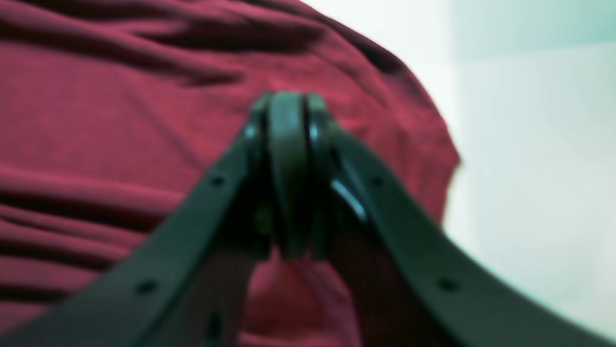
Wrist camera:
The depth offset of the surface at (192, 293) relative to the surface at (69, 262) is -12.5 centimetres.
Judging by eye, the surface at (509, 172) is 24.6 centimetres from the camera.
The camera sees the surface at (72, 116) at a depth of 20.7 centimetres.
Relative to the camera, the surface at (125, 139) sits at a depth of 20.8 centimetres.
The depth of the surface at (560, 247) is 23.5 centimetres.
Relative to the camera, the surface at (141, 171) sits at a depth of 20.4 centimetres.
